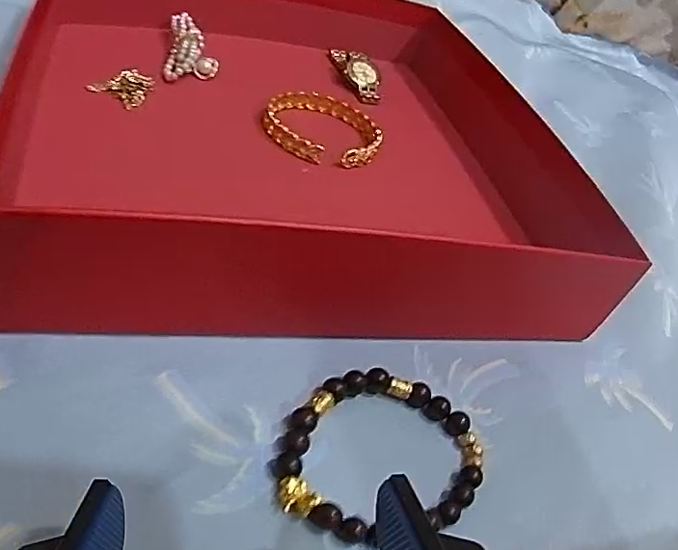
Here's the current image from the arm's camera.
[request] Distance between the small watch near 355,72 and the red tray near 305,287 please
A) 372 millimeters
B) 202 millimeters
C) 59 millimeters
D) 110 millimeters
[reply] B
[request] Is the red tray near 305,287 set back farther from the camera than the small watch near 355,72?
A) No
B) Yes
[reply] A
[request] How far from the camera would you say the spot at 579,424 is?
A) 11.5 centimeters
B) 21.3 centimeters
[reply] B
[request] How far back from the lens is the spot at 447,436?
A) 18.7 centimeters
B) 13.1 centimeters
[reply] A
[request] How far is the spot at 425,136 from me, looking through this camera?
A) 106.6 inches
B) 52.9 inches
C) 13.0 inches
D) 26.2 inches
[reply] C
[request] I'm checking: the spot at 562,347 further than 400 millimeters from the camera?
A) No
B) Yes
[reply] A
